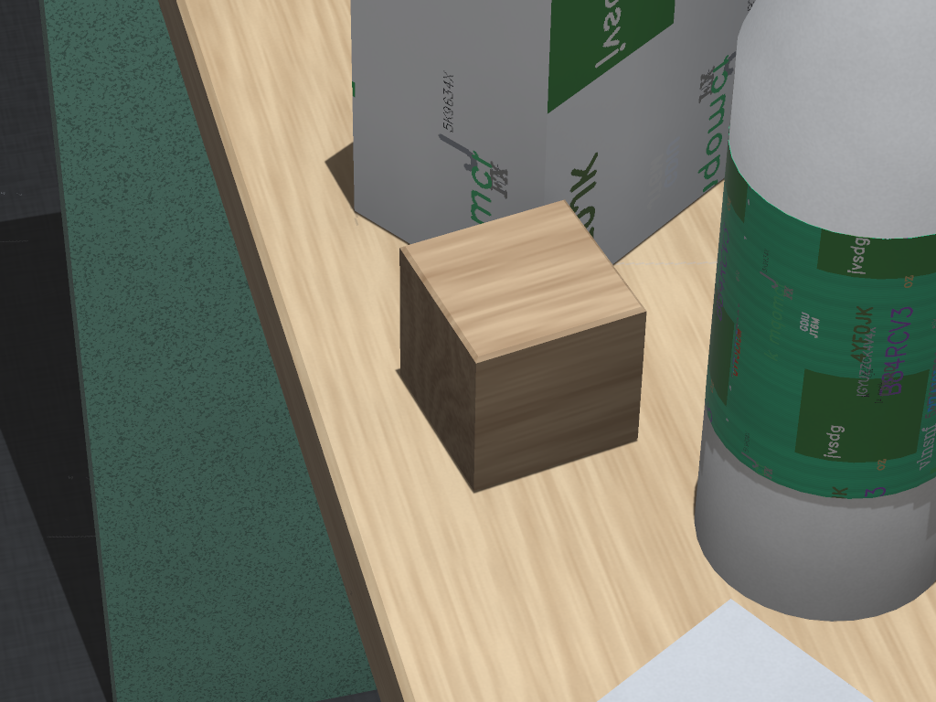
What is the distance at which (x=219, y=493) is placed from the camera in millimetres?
1399

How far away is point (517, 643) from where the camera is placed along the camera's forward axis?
68.3 centimetres

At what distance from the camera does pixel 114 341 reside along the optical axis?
1.319 meters

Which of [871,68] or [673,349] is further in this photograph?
[673,349]

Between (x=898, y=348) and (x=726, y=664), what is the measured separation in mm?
75

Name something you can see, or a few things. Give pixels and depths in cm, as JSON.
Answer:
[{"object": "cube", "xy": [521, 343], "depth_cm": 69.1}]

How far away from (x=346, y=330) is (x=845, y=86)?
201mm

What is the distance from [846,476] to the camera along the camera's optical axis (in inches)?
25.84

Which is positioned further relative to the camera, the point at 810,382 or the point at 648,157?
the point at 648,157

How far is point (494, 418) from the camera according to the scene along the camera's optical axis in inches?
27.65

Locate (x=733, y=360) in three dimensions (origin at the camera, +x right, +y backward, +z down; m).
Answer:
(0.057, -0.654, 0.002)

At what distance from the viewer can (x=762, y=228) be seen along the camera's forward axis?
0.623 metres

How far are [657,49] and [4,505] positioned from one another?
0.933 metres

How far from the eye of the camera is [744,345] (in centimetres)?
64.8

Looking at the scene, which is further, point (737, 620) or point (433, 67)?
point (433, 67)

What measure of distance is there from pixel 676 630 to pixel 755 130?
13.1cm

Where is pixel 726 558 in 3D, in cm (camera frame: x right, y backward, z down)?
(5.9, -69.2, 4.7)

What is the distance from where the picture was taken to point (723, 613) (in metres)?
0.631
